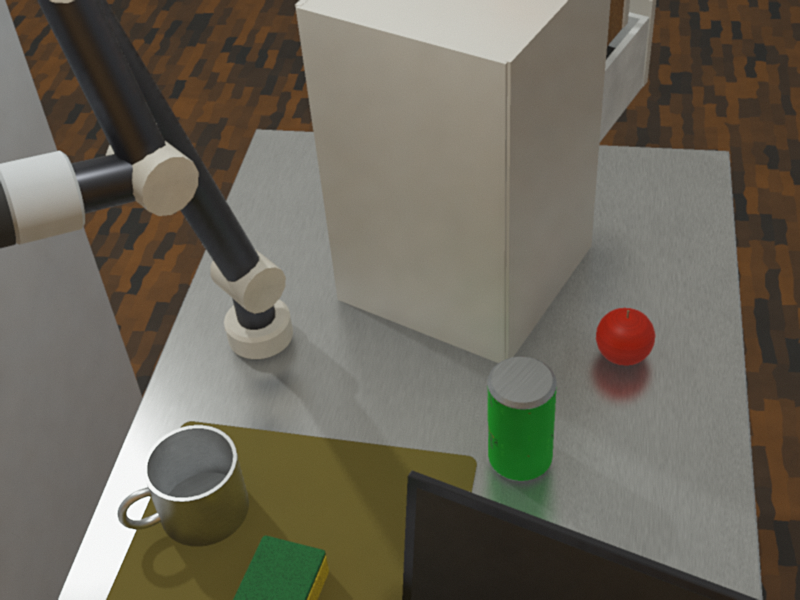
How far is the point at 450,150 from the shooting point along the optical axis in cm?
107.1

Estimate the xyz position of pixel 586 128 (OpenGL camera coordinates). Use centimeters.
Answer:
(20.2, 18.5, -120.5)

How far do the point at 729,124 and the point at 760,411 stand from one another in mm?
889

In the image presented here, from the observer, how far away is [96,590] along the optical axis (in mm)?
1069

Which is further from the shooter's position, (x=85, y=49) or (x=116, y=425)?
(x=116, y=425)

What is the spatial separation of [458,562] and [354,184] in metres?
0.435

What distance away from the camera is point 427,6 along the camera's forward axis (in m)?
1.045

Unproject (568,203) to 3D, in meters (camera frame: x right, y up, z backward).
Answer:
(0.187, 0.107, -1.238)

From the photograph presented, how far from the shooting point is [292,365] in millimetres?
1261

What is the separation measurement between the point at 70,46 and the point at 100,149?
191.3cm

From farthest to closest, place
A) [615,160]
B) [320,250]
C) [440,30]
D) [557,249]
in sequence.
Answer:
[615,160]
[320,250]
[557,249]
[440,30]

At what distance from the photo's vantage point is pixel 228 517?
1084mm

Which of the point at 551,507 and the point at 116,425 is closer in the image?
the point at 551,507

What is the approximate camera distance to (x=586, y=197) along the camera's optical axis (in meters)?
1.288

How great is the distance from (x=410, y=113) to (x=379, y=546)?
0.419m

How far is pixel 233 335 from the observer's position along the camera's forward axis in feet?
4.117

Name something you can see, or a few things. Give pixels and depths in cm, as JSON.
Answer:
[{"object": "mug", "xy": [187, 476], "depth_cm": 114.9}]

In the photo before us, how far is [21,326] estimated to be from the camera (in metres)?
1.626
